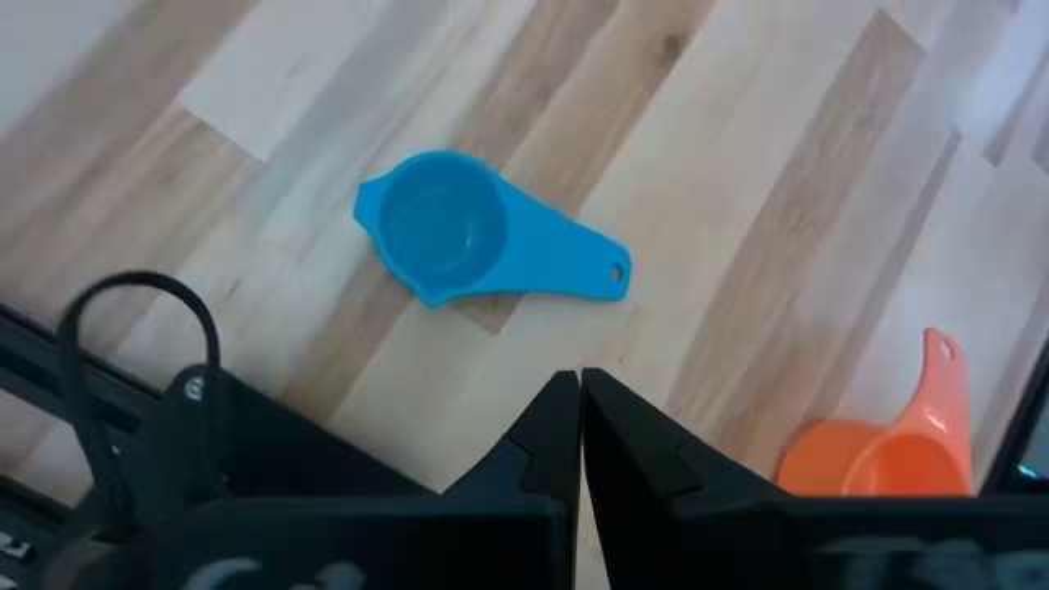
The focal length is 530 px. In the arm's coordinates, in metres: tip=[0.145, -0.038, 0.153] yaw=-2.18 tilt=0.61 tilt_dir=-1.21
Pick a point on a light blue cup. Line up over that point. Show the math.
Light blue cup: pixel (471, 240)
Spot straight below the gripper: (431, 385)
Error right in the image ≈ 0.014 m
Error up in the image ≈ 0.068 m
Image right, in the arm's axes = (cos(yaw), sin(yaw)) = (cos(-2.18), sin(-2.18)) = (-0.572, -0.820)
Image up, in the arm's axes = (-sin(yaw), cos(yaw)) = (0.820, -0.572)
Move = error right · image right + error up · image up = 0.014 · (-0.572, -0.820) + 0.068 · (0.820, -0.572) = (0.048, -0.050) m
New position = tip + move = (0.145, -0.038) + (0.048, -0.050) = (0.193, -0.088) m
Distance to move = √(0.048² + (-0.050)²) = 0.069 m
Lined up before moving (within 0.02 m)? 0.069 ≥ 0.02, so no
